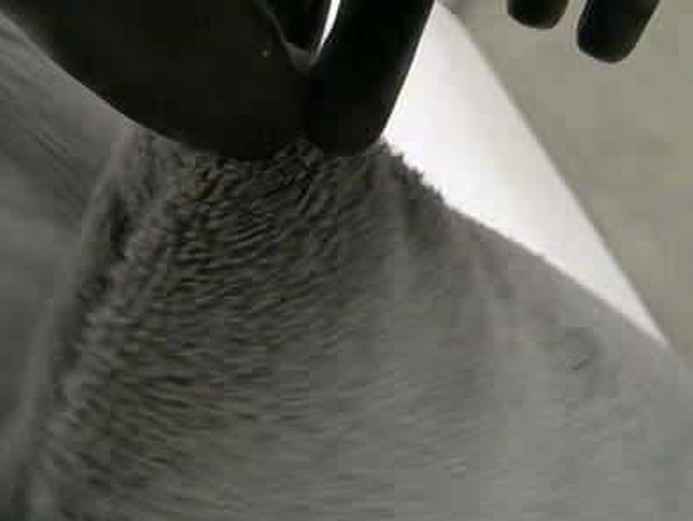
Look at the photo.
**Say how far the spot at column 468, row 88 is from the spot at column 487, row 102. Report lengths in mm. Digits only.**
40

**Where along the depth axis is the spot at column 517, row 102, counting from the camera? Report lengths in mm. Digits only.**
837

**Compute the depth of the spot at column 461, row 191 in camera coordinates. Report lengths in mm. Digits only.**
516

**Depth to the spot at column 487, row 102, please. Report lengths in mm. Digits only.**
739

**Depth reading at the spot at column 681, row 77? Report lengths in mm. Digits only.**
700

